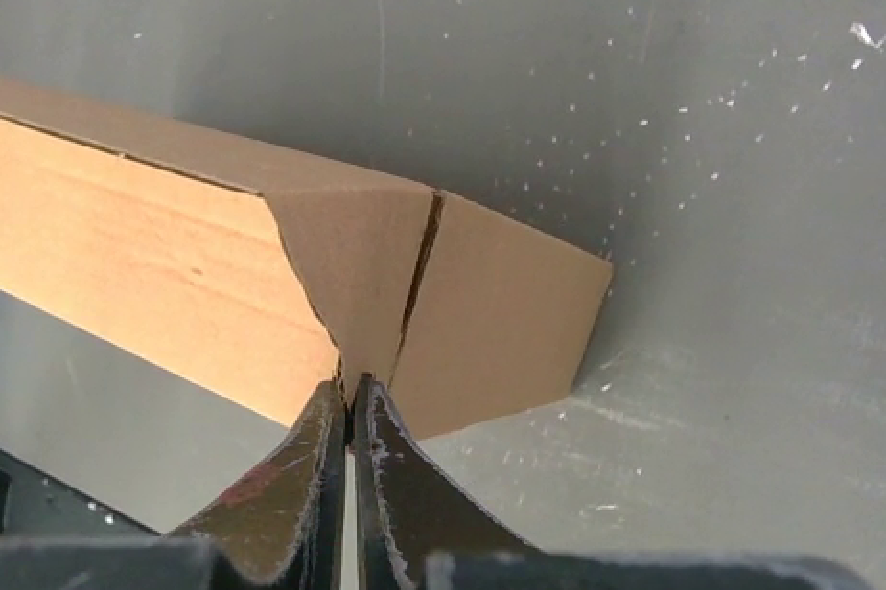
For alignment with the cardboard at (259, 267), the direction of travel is left.
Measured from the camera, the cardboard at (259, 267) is 170 mm away.
